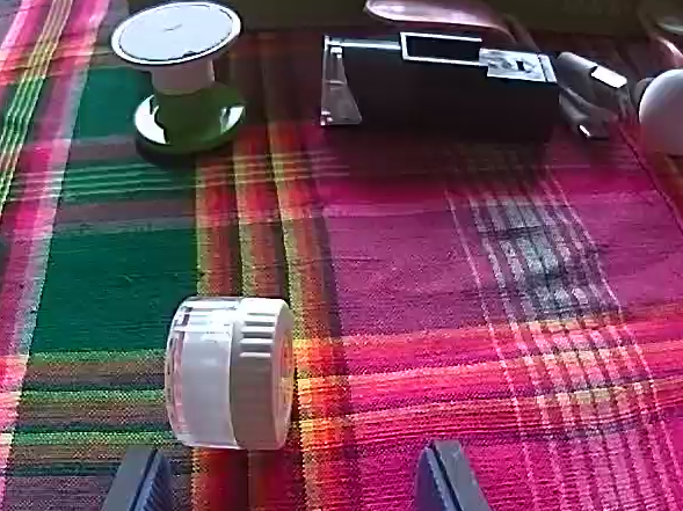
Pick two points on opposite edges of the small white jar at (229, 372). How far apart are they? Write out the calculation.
Actual span: about 2.6 cm
Endpoints: (229, 297), (229, 450)
Span in pixels = 450 - 297 = 153 px
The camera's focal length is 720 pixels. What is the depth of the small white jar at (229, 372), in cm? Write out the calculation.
Depth = focal length * actual span / span in pixels = 720 * 2.6 / 153 = 12.2 cm
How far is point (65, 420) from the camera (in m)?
0.136
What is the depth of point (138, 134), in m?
0.194
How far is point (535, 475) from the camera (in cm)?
12.6
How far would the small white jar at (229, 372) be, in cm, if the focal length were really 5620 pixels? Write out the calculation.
Depth = focal length * actual span / span in pixels = 5620 * 2.6 / 153 = 95.5 cm
